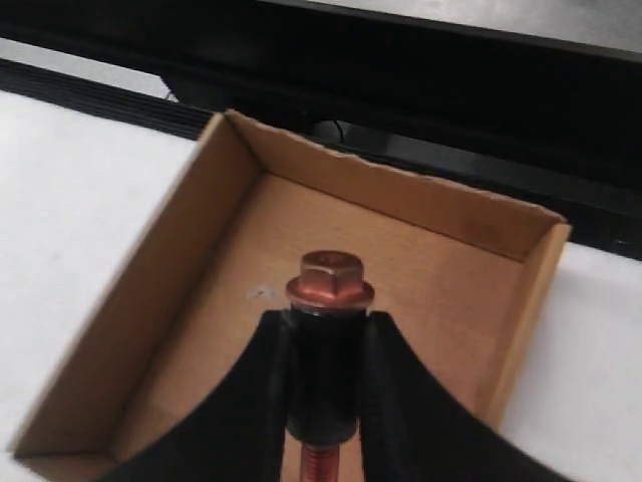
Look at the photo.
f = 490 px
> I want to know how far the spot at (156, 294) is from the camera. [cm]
22.3
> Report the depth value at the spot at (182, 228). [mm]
224
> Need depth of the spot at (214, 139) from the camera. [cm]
21.4
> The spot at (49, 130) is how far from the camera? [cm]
29.4
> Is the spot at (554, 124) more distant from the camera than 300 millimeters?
nope
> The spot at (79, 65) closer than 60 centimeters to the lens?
yep
